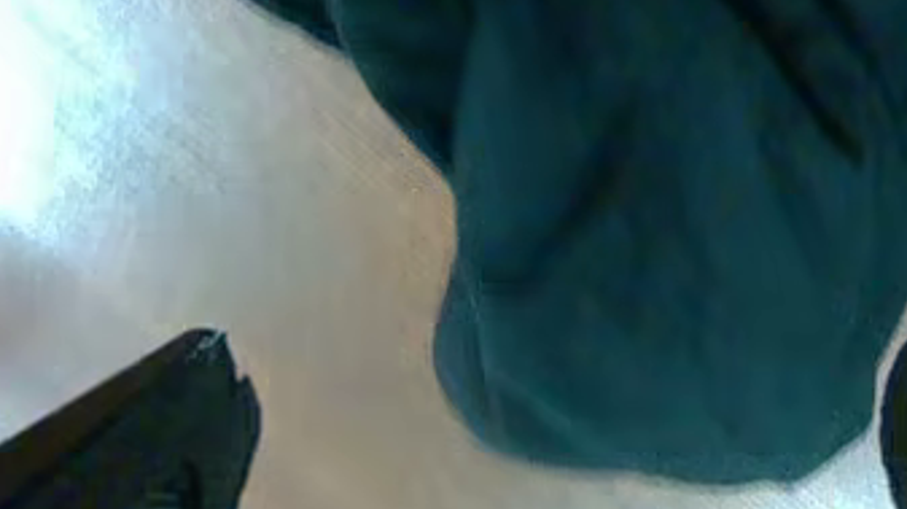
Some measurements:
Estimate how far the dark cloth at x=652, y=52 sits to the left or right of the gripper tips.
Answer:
About 2.3 cm right, I think.
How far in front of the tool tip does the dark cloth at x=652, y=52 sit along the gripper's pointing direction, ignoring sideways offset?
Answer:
Estimated 15.1 cm.
